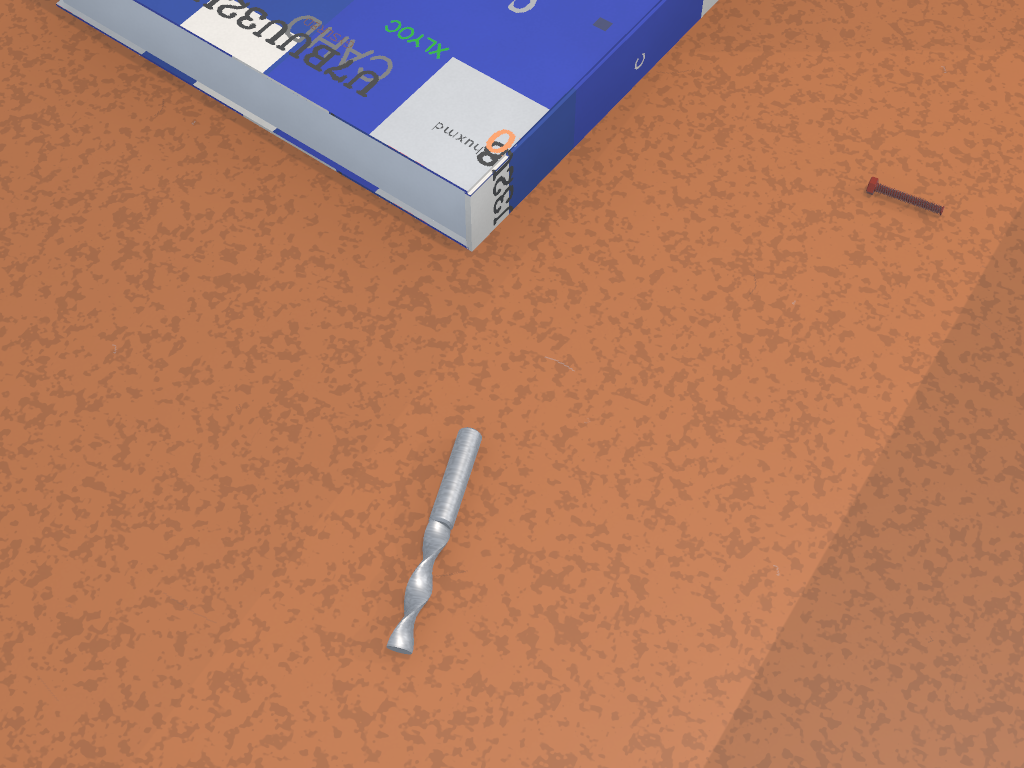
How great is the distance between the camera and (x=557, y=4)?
493mm

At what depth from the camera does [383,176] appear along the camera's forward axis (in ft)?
1.568

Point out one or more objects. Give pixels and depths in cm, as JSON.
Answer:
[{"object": "bolt", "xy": [902, 196], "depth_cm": 48.0}]

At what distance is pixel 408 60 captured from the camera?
1.572 feet

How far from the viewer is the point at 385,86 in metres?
0.473

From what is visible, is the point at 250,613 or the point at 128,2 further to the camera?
the point at 128,2

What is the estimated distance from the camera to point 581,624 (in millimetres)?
405

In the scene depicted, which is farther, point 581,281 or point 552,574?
point 581,281

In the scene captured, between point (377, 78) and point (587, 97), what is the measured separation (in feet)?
0.203

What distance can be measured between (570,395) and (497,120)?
0.273ft

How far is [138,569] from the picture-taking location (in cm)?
41.4

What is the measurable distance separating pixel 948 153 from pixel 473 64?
5.70 inches

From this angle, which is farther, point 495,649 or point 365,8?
point 365,8

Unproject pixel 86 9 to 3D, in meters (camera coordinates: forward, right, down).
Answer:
(0.522, -0.135, -0.119)

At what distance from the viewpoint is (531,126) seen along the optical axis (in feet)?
1.524

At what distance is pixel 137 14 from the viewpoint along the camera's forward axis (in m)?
0.503

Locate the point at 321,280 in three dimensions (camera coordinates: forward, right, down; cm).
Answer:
(46.6, -5.4, -2.9)

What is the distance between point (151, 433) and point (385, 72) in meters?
0.125
